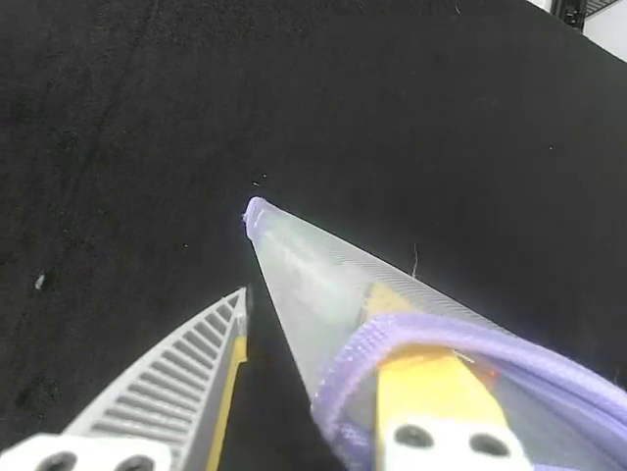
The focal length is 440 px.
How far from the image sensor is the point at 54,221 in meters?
0.265

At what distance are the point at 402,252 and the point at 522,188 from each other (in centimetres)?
11.4

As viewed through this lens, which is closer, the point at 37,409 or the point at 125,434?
the point at 125,434

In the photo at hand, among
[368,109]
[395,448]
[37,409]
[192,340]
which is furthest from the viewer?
[368,109]

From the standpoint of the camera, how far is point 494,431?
0.077 metres

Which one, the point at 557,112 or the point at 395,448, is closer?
the point at 395,448

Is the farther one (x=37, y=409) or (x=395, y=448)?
(x=37, y=409)

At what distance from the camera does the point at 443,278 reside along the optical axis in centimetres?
32.3

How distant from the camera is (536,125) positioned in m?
0.354

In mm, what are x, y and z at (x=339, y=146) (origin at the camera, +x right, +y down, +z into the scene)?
(25, -59, 312)

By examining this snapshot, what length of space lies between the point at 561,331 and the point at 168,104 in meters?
0.331

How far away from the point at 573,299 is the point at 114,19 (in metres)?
0.385

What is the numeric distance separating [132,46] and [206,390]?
0.847ft

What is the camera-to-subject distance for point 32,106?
0.267 meters

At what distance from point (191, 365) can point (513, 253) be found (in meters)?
0.302

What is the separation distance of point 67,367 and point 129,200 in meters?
0.104

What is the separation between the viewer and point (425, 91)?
0.333 m

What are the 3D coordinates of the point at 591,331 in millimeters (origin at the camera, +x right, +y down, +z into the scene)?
(226, 79, 349)

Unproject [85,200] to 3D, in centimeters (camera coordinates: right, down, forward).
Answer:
(-13.1, -1.8, 27.0)

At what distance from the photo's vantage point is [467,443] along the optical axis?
0.075m

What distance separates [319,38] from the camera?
0.316 metres

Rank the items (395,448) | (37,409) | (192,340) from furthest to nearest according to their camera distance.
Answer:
(37,409), (192,340), (395,448)

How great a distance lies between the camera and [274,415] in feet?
0.944
